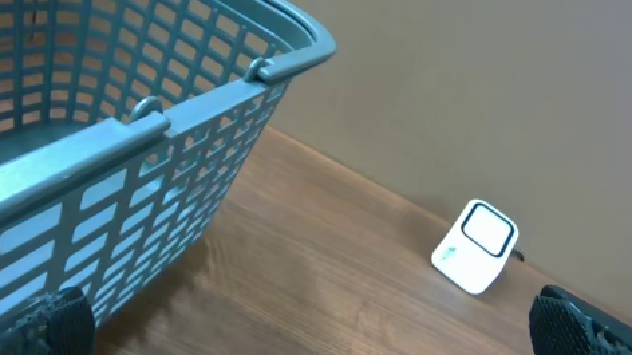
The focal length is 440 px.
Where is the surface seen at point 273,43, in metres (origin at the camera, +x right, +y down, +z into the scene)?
(-0.041, -0.129, 0.413)

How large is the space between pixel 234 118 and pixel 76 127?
319 millimetres

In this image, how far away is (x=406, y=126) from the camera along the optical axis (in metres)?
0.716

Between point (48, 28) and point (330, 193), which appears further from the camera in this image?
point (330, 193)

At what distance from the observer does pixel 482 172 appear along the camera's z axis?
0.724 m

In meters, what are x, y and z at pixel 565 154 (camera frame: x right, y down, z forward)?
(0.391, -0.036, 0.674)

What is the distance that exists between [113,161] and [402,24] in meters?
0.567

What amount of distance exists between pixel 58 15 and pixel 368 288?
473 mm

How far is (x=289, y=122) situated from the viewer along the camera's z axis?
0.765m

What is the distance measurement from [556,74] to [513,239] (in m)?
0.251

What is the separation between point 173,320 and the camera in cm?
42.0

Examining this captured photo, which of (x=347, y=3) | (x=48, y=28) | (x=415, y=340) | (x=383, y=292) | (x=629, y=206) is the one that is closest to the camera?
(x=48, y=28)

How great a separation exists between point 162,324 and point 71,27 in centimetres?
32.3

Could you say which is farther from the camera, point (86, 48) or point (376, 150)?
point (376, 150)

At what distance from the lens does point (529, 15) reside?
588mm

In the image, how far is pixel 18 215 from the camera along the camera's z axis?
12.4cm

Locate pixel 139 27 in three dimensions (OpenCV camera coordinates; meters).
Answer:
(-0.189, -0.161, 0.458)

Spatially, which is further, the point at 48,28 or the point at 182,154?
the point at 48,28

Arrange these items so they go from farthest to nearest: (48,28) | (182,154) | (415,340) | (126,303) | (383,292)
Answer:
(383,292) → (415,340) → (48,28) → (126,303) → (182,154)

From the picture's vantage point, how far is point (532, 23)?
593 mm

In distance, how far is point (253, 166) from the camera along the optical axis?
665mm

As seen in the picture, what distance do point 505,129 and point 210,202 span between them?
19.45 inches

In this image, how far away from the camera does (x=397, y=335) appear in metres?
0.526
